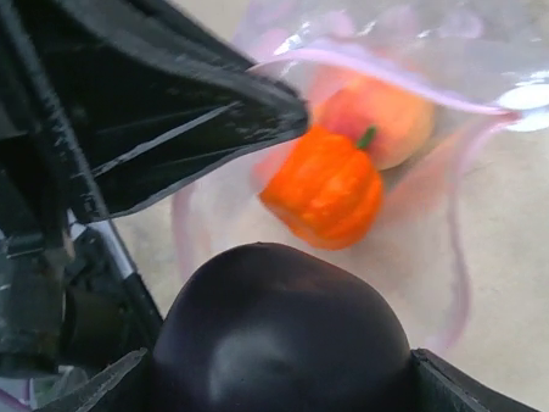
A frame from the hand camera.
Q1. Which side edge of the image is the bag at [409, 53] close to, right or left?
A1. right

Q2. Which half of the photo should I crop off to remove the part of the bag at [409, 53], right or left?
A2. right

